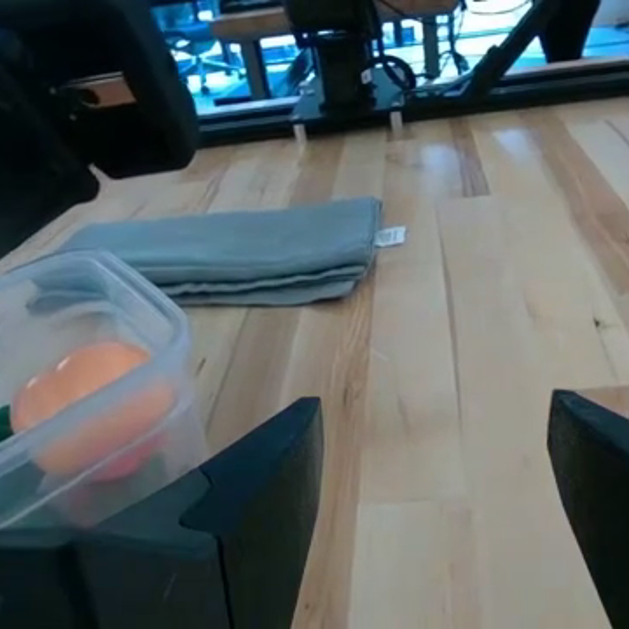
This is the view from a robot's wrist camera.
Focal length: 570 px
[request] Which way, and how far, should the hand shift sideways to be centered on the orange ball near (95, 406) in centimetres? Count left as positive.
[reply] +9.6
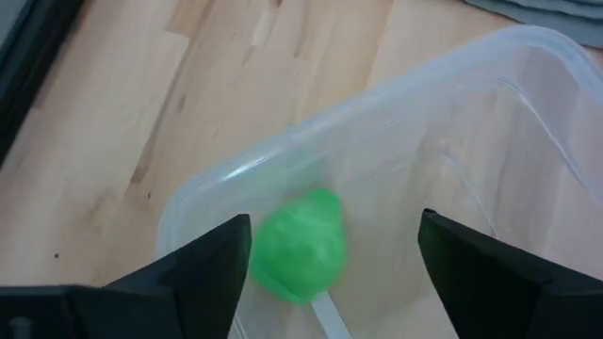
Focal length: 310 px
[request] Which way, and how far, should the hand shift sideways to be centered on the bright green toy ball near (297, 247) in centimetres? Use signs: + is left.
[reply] +1.4
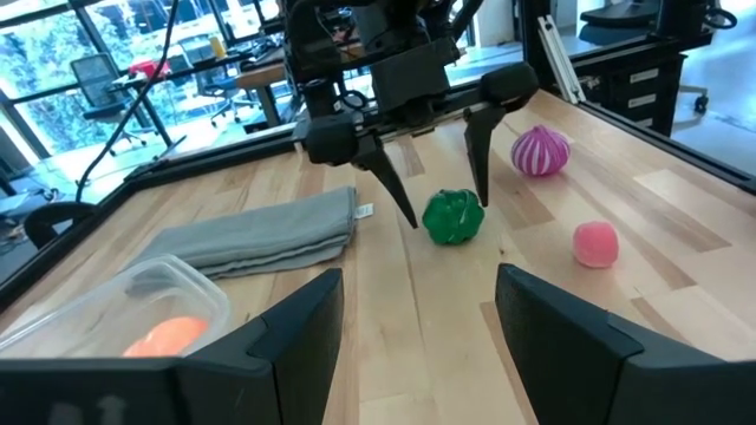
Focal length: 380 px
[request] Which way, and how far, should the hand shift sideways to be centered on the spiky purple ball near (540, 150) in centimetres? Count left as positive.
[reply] -14.5
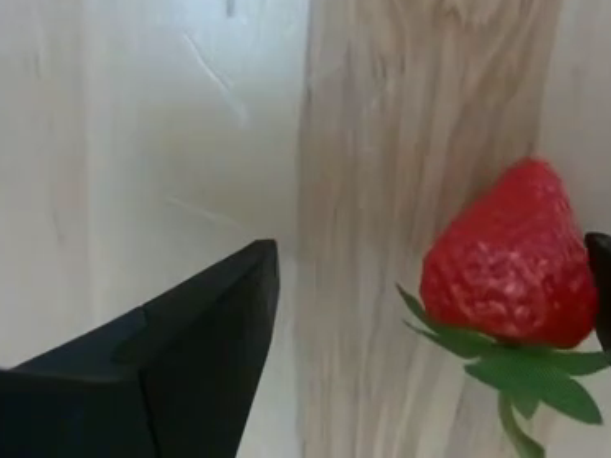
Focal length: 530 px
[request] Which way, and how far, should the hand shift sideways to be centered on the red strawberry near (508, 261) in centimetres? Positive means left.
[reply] -1.1
